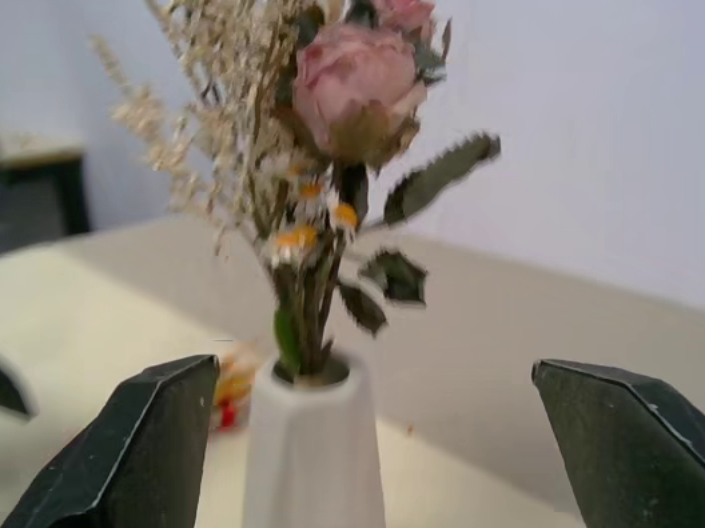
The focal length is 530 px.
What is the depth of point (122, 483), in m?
0.061
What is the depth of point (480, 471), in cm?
35.2
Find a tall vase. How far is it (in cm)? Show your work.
Location: (315, 503)
Endpoints: (246, 489), (379, 478)
Apparent span = √((379 - 246)² + (489 - 478)²) = 133 px
Actual span ≈ 5.3 cm
Distance = focal length × actual span / apparent span = 530 × 5.3 / 133 = 21.1 cm
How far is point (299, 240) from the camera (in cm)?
17.0
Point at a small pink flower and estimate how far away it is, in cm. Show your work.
Location: (357, 83)
Endpoints: (310, 131), (402, 39)
Apparent span = √((402 - 310)² + (131 - 39)²) = 130 px
Actual span ≈ 3.7 cm
Distance = focal length × actual span / apparent span = 530 × 3.7 / 130 = 15.1 cm
